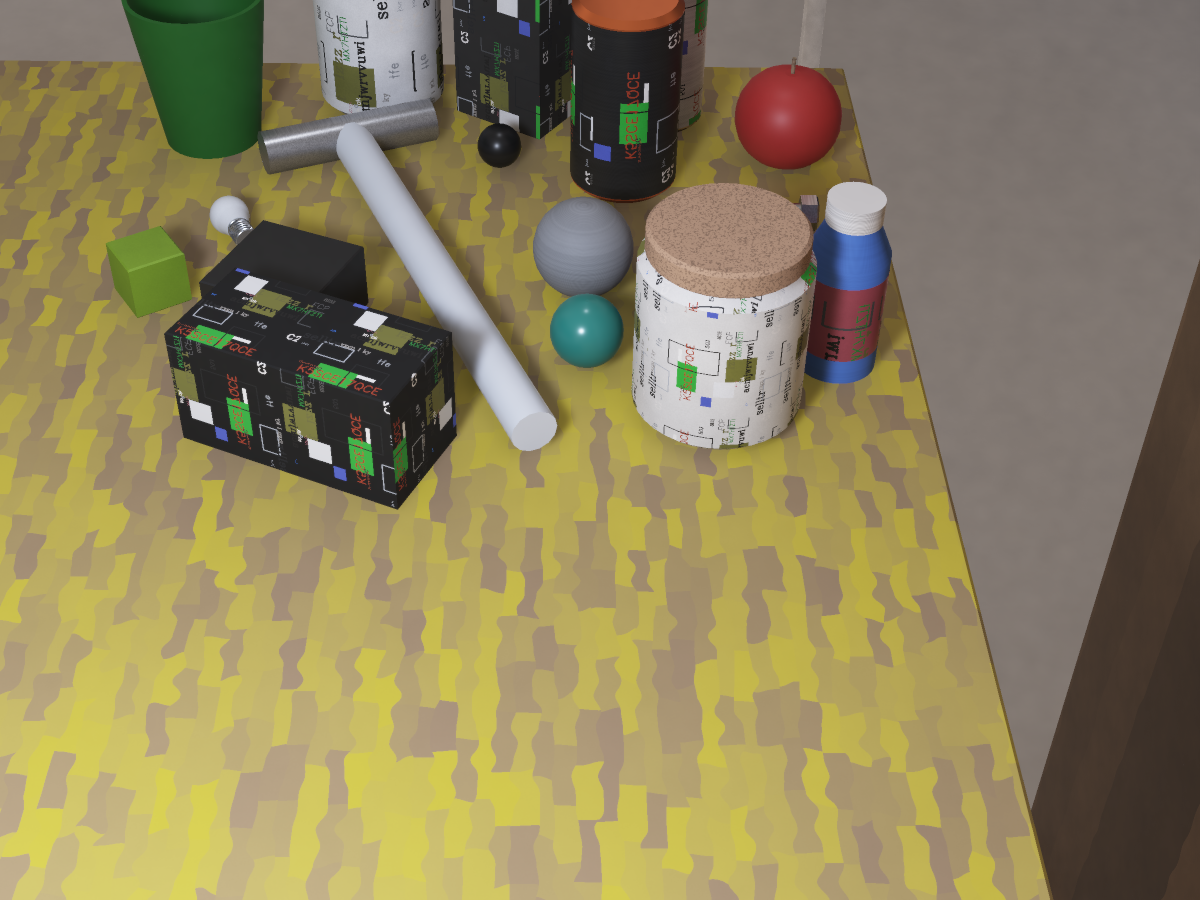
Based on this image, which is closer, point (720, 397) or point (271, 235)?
point (720, 397)

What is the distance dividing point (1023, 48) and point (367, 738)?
8.732ft

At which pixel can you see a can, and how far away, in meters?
(625, 96), 0.988 meters

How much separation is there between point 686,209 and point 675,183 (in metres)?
0.228

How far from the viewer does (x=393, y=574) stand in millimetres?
798

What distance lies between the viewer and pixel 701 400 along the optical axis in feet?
2.763

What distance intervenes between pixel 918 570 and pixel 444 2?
257.7 cm

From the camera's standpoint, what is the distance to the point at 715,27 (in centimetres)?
312.7

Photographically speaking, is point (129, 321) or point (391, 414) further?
point (129, 321)

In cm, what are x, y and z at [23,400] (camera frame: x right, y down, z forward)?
(-30.2, -2.6, 88.9)

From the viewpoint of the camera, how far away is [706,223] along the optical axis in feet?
2.713

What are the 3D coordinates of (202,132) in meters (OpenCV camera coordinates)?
(-0.247, -0.198, 1.054)

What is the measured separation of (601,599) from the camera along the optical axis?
31.04 inches

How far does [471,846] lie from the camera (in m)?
0.684

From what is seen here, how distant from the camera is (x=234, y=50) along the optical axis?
1.021 m

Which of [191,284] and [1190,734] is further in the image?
[1190,734]

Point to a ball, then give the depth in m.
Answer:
(583,247), 0.926 m

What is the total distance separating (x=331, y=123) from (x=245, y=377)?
11.43 inches

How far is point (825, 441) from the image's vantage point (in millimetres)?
876
